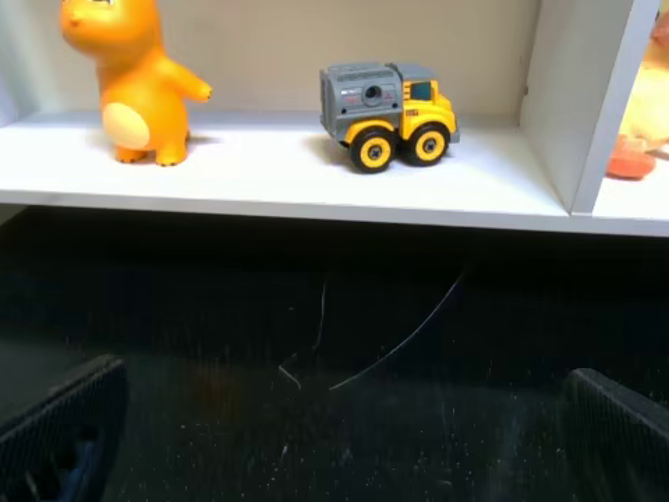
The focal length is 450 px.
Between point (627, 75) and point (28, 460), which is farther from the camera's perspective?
point (627, 75)

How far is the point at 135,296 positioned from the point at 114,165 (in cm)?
11.0

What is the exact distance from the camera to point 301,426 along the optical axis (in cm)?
26.3

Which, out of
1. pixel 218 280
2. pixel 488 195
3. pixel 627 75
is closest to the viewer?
pixel 627 75

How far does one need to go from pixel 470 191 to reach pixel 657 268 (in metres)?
0.198

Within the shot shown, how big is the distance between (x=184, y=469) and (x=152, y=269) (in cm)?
20.5

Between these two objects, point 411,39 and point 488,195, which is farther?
point 411,39

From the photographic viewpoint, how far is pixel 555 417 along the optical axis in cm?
26.4

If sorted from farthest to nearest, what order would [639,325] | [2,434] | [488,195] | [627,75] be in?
[639,325] > [488,195] > [627,75] > [2,434]

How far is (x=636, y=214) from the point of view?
28.0 centimetres

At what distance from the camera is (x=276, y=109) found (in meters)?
0.471

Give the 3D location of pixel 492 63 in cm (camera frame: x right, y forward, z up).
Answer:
(14.3, 41.3, 17.0)

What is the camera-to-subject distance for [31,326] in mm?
338

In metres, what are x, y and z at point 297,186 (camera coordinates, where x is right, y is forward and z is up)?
(-0.027, 0.323, 0.046)

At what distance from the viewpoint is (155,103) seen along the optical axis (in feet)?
1.096

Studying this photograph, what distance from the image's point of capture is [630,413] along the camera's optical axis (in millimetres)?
79

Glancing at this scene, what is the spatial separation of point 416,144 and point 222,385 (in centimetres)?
21.6

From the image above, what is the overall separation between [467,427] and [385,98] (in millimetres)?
217

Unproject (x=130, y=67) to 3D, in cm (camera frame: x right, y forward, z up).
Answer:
(-14.7, 32.0, 13.2)

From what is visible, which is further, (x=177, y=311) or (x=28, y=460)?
(x=177, y=311)

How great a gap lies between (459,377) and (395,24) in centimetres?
30.8

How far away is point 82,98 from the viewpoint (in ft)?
1.641

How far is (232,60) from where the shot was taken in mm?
448
